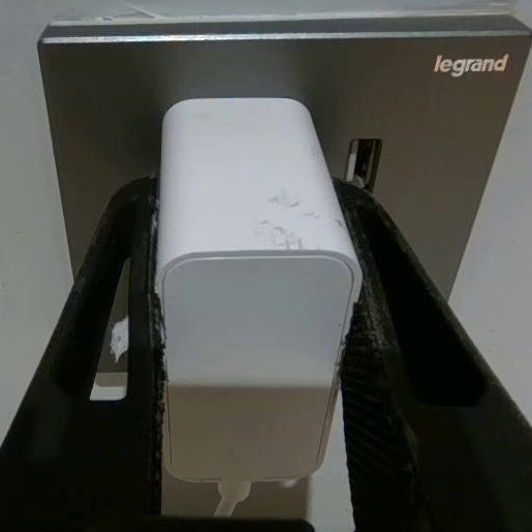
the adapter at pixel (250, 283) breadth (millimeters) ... 29
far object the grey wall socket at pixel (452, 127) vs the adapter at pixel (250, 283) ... grey wall socket
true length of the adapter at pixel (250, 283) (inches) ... 2.9
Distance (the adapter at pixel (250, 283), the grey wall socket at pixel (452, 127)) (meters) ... 0.067
